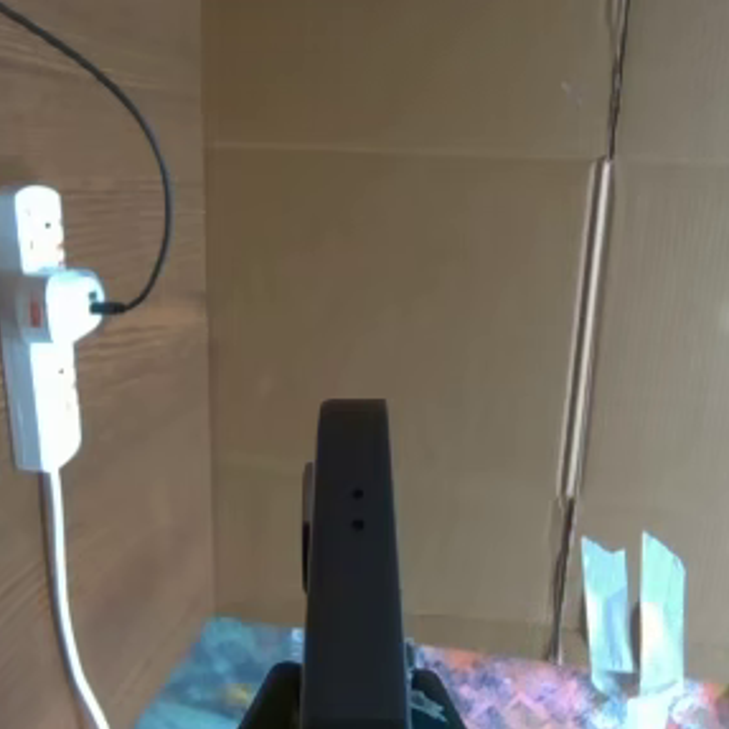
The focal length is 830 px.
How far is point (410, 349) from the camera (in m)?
0.96
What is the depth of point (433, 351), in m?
0.95
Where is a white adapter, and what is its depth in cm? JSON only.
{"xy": [49, 293], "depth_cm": 55.5}
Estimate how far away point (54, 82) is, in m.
0.63
